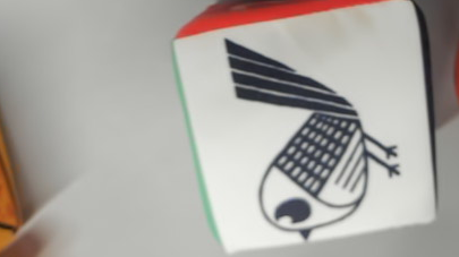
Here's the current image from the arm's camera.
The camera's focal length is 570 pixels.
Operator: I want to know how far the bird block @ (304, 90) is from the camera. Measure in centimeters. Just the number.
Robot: 18.4
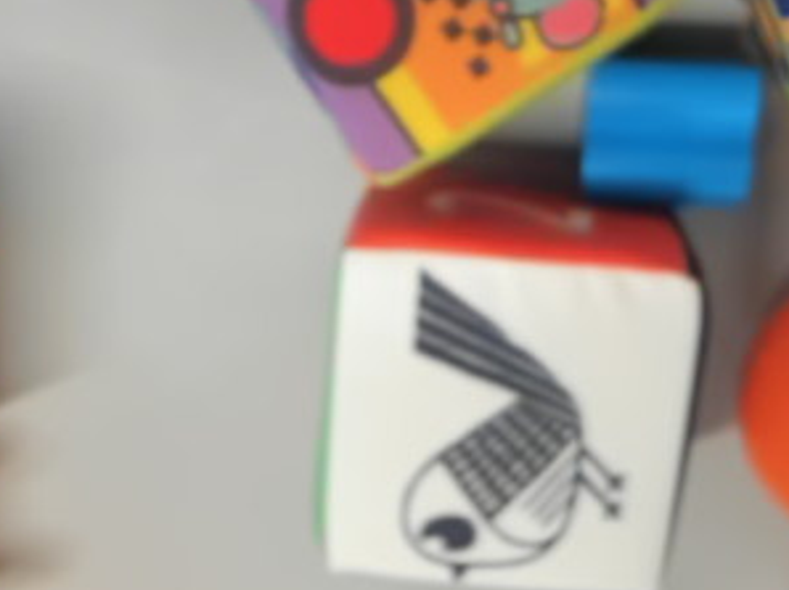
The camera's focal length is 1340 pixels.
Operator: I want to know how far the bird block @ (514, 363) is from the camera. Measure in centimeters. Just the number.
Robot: 28.8
